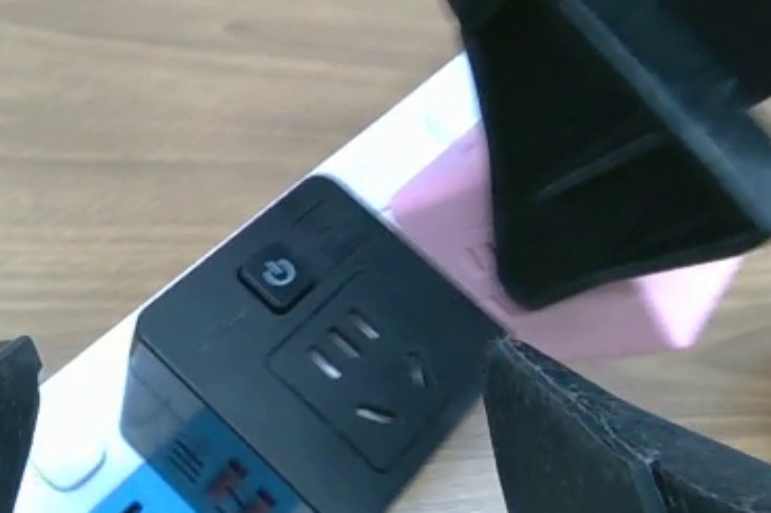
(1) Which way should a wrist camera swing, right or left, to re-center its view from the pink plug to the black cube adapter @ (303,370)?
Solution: left
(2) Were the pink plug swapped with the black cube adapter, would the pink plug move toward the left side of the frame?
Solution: yes
